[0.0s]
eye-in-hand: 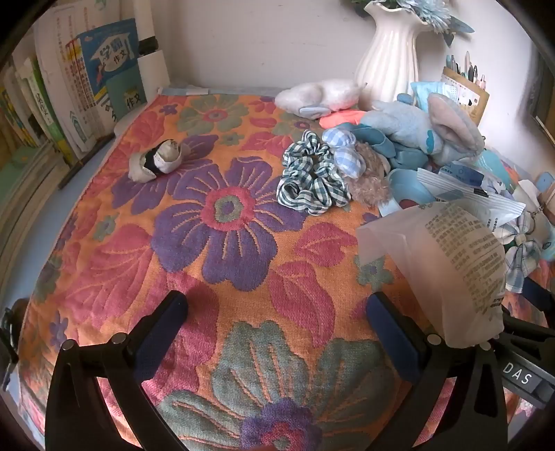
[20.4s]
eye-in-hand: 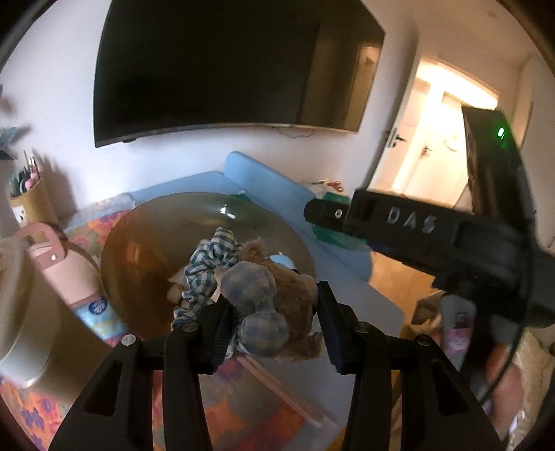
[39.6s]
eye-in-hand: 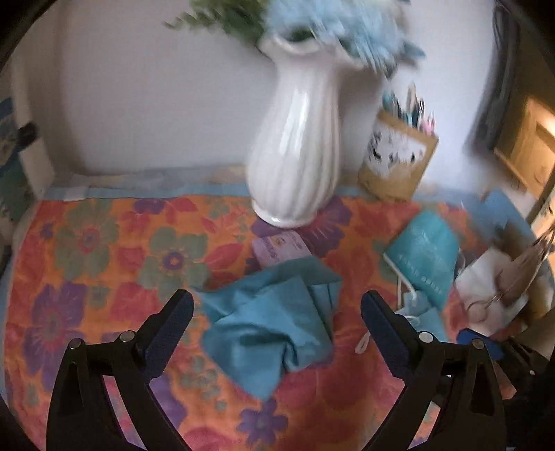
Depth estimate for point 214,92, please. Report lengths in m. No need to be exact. 0.21
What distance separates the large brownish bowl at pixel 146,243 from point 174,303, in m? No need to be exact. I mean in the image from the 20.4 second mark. 0.09
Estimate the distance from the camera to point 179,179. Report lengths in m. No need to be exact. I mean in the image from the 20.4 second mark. 0.49
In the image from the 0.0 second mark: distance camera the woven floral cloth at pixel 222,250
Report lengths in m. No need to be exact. 0.13
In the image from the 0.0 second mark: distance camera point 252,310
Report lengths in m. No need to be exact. 0.11
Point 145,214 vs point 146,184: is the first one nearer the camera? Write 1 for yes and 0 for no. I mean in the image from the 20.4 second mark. 1
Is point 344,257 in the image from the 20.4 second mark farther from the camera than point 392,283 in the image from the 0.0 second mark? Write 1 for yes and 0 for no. 1
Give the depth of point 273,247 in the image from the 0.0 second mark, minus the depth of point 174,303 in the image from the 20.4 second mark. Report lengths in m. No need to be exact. -0.11
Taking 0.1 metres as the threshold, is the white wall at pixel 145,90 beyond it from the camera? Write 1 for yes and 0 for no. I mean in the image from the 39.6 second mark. 1
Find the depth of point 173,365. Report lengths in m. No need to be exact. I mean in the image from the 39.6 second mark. 0.11
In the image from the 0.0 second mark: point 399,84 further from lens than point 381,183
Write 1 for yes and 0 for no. 1
